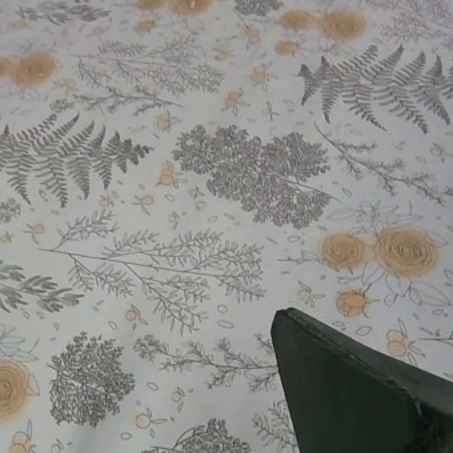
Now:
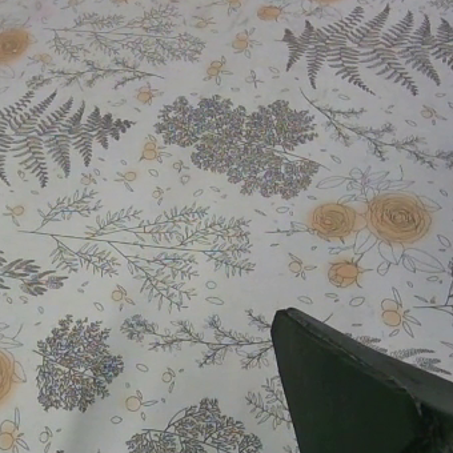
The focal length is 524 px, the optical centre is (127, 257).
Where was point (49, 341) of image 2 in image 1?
[64, 357]
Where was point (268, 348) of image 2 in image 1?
[275, 372]
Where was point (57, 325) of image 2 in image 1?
[72, 341]
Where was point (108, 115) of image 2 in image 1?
[128, 140]
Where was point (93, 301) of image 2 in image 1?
[108, 320]
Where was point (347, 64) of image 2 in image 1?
[360, 100]
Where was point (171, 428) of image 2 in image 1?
[178, 446]
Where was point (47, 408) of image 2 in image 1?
[59, 421]
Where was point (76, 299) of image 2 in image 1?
[91, 317]
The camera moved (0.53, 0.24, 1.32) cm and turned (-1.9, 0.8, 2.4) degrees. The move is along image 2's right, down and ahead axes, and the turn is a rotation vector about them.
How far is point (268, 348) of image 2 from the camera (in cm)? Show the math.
Match in image 1: (275, 372)
Lens distortion: small
Without the rotation = (275, 372) rotated by (1.9, -0.8, -2.4) degrees = (270, 347)
Parallax in x = 270 - 268 = 2 px, too small to triangulate
Estimated depth ≈ 31.7 cm
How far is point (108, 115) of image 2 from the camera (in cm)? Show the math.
Match in image 1: (128, 140)
Lens distortion: small
Without the rotation = (128, 140) rotated by (1.9, -0.8, -2.4) degrees = (115, 122)
Parallax in x = 115 - 108 = 7 px, too small to triangulate
Estimated depth ≈ 42.5 cm
